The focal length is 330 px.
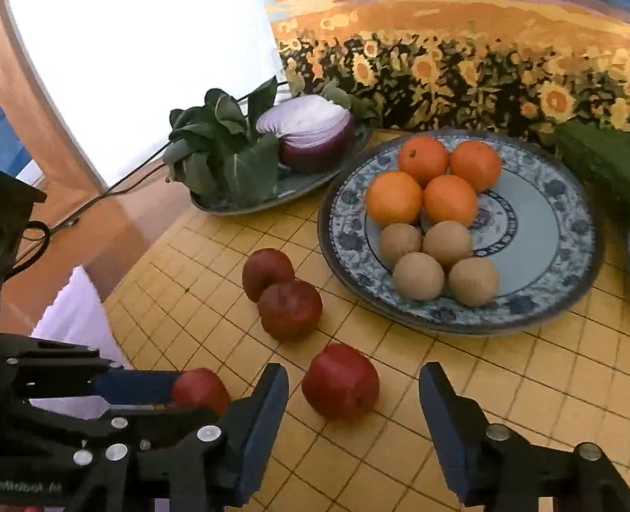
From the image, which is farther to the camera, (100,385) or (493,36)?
(493,36)

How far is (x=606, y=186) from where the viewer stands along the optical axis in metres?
0.13

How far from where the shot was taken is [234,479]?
0.195ft

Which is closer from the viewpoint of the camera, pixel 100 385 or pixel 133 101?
pixel 100 385

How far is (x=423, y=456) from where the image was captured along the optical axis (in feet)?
0.36

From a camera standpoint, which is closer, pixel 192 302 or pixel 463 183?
pixel 463 183

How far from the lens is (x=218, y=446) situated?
68 millimetres

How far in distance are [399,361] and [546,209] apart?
13.5 centimetres

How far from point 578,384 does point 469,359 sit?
57 millimetres

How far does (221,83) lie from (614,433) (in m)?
0.53

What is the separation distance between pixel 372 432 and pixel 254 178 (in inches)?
7.01

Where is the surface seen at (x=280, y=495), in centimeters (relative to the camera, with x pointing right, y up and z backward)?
(-1.9, -10.4, -11.6)

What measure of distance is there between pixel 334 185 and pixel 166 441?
177mm

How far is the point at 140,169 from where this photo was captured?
0.46 metres

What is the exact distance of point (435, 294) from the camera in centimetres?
14.2

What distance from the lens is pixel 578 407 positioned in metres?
0.10

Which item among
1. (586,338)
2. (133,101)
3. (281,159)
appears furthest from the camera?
(133,101)

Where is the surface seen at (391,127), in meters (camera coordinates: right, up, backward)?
(0.071, 0.126, -0.296)

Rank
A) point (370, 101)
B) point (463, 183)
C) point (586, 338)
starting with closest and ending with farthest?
point (586, 338) < point (463, 183) < point (370, 101)

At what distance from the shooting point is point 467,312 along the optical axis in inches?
5.37

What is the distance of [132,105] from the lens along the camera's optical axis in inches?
15.94

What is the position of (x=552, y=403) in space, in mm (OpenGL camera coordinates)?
(103, -63, -104)

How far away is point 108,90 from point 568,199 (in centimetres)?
56.7
